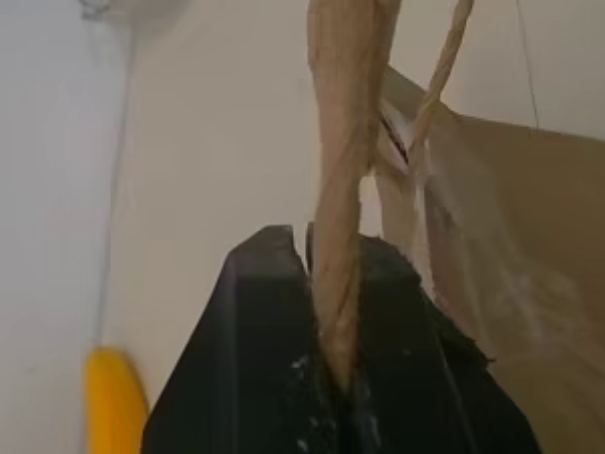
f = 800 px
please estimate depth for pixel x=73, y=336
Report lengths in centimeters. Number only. 58.2
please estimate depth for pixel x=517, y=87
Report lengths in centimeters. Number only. 30.7
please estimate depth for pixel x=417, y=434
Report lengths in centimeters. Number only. 6.2
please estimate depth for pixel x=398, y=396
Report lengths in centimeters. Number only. 6.5
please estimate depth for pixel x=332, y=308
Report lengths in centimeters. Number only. 7.1
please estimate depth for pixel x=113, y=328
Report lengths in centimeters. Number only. 57.9
